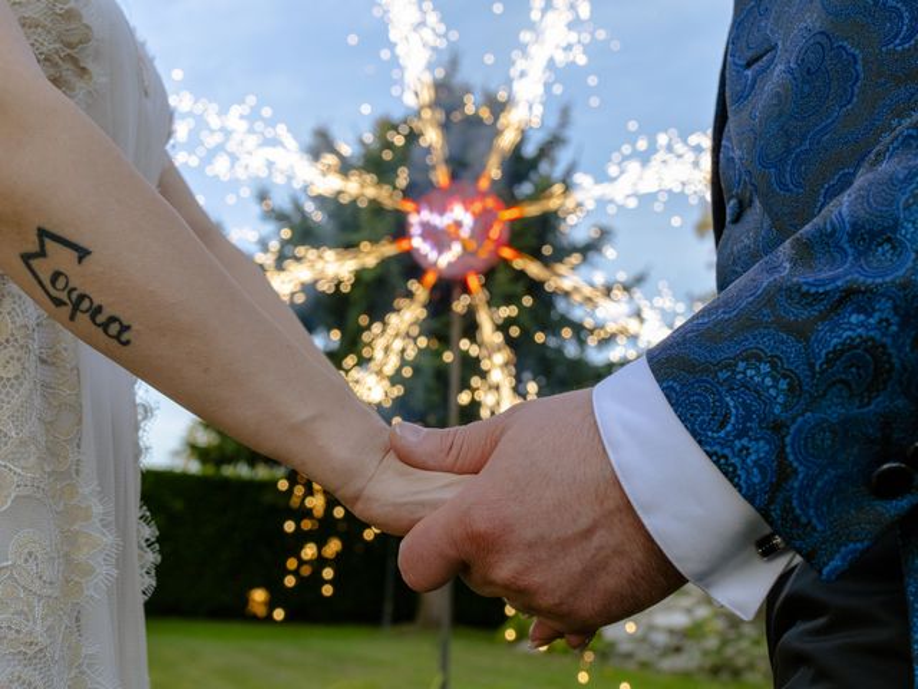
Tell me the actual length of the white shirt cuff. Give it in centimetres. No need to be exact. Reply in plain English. I make the white shirt cuff about 10 cm.
